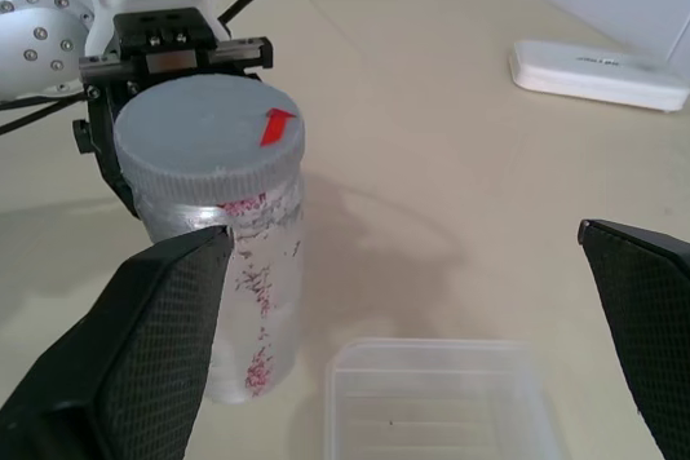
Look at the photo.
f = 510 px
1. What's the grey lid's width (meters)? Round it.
0.05
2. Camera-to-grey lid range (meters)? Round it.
0.14
